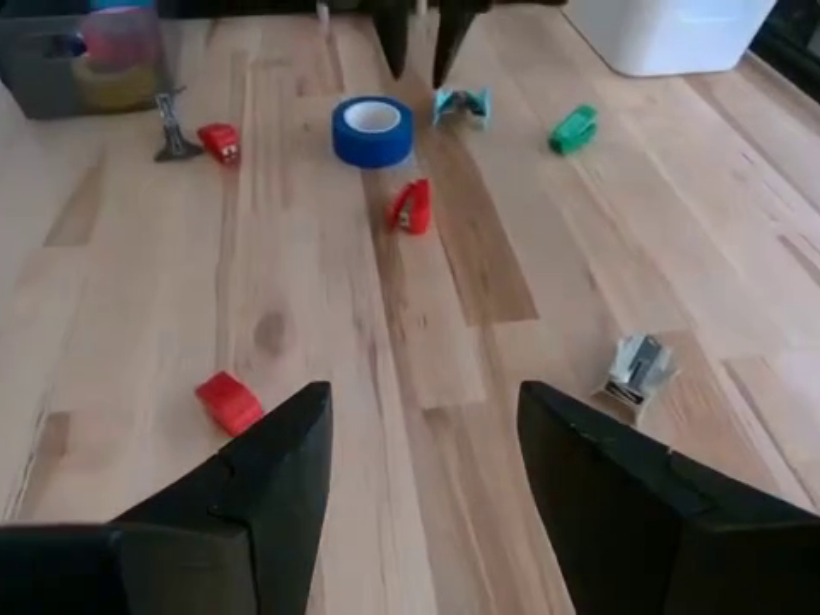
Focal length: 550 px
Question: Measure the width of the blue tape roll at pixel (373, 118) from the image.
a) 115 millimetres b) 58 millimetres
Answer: b)

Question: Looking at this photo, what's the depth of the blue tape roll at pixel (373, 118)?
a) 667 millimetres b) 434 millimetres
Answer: b)

